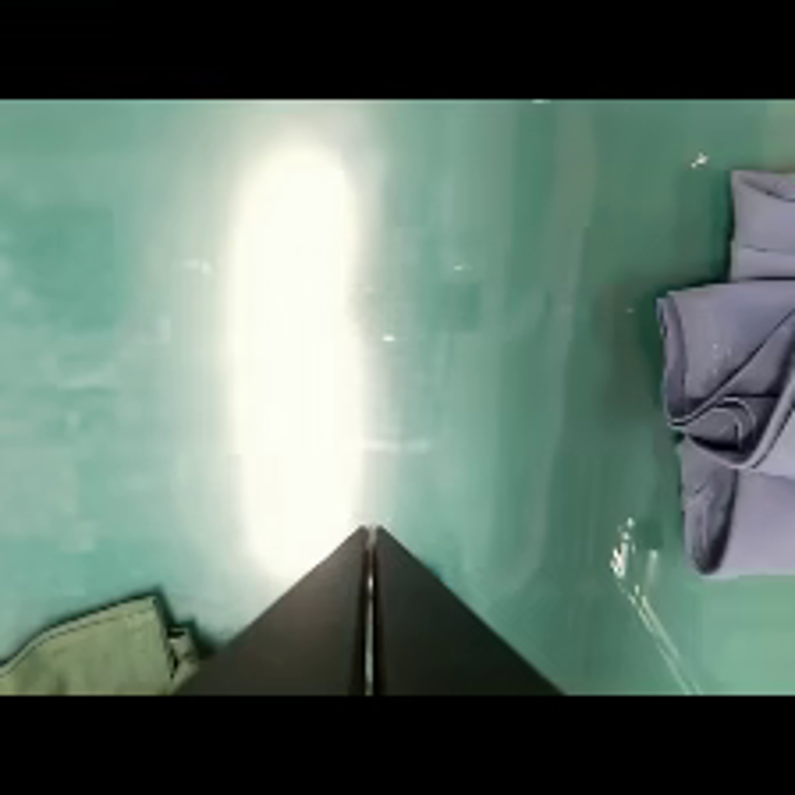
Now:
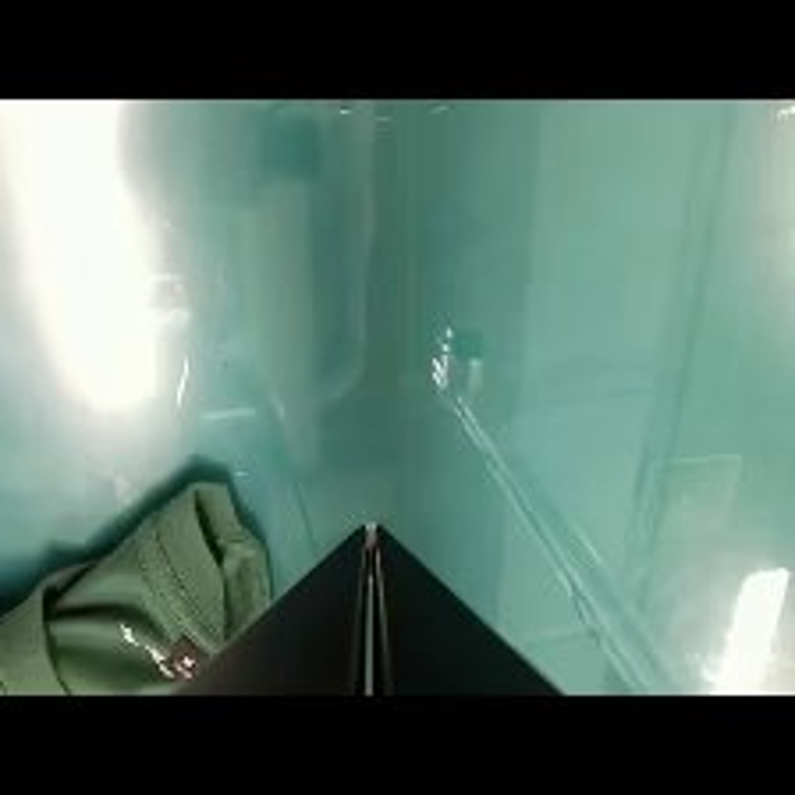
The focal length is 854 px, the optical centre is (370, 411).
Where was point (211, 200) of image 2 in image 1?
[455, 357]
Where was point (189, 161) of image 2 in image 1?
[444, 328]
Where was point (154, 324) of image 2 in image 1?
[400, 445]
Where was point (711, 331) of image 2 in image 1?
out of view
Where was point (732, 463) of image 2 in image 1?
out of view
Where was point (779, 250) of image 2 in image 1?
out of view
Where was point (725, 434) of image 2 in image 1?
out of view
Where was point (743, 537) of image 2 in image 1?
out of view
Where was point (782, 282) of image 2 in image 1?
out of view
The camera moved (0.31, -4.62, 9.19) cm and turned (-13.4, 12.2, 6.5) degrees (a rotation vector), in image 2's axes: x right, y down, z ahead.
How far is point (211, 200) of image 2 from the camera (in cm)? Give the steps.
Same point in image 1: (455, 357)
Lens distortion: small
Corrected for the turn = (455, 357) rotated by (13.4, -12.2, -6.5) degrees = (253, 150)
Disparity in y = 150 − 200 = -50 px
Pixels from centre = 150 − 411 = -261 px
Depth = (focal length × move down − pixels from centre × move ahead) ÷ disparity = (854 × (-4.62) − (-261) × 9.19) ÷ (-50) = (-3945.48 − (-2398.59)) ÷ (-50) = -1546.89 ÷ (-50) = 30.9 cm
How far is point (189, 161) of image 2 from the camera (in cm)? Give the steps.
Same point in image 1: (444, 328)
Lens distortion: small
Corrected for the turn = (444, 328) rotated by (13.4, -12.2, -6.5) degrees = (238, 119)
Disparity in x = 238 − 189 = 49 px
Pixels from centre = 238 − 370 = -132 px
Depth = (focal length × move right − pixels from centre × move ahead) ÷ disparity = (854 × 0.31 − (-132) × 9.19) ÷ 49 = (264.74 − (-1213.08)) ÷ 49 = 1477.82 ÷ 49 = 30.2 cm
